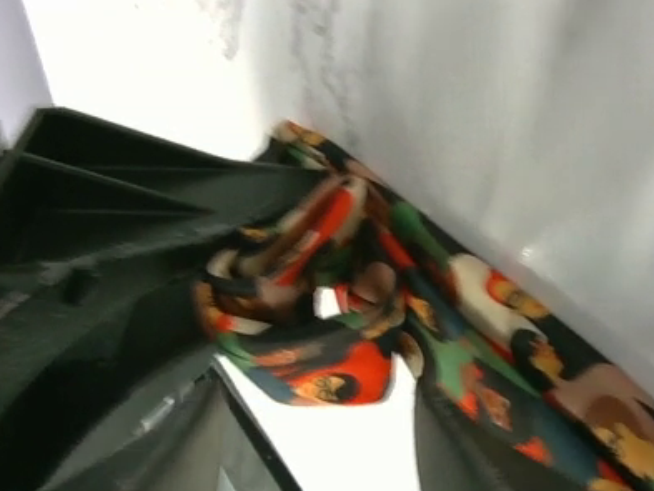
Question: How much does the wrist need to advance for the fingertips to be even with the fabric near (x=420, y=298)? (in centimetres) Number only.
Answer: 2.3

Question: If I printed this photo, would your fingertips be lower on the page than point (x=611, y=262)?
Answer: yes

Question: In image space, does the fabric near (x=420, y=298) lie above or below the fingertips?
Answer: above

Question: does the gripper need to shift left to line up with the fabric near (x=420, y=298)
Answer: no

